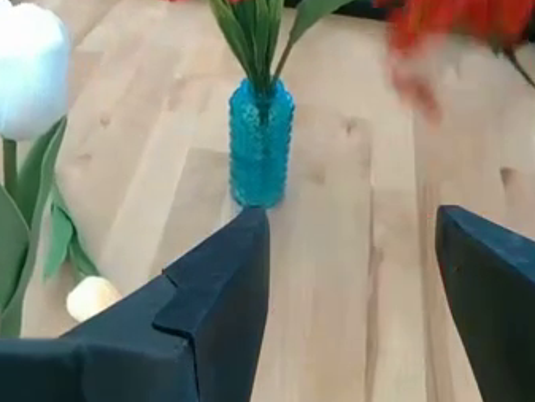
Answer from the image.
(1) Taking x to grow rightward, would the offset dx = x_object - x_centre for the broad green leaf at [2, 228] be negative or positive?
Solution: negative
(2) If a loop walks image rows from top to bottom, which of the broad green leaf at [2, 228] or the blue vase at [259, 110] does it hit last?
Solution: the broad green leaf
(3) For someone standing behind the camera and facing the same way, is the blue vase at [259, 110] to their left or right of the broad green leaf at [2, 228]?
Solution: right
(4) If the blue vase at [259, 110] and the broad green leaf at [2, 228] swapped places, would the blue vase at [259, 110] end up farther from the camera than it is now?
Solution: no
